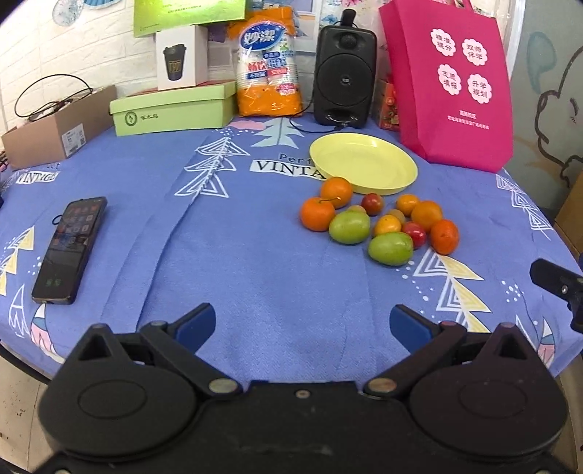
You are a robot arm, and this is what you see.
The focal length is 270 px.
For the spot at pixel [309, 231] versus the spot at pixel [108, 48], closer to the camera is the spot at pixel [309, 231].
Of the pair the spot at pixel [362, 197] and the spot at pixel [489, 189], the one farther out is the spot at pixel [489, 189].
Along the camera's viewing axis, the spot at pixel [328, 65] is 47.3 cm out.
The range from the camera to the spot at pixel [183, 89] is 45.8 cm.
Measured point to point, the spot at pixel [183, 89] and the spot at pixel [309, 231] are 41.8 cm apart.
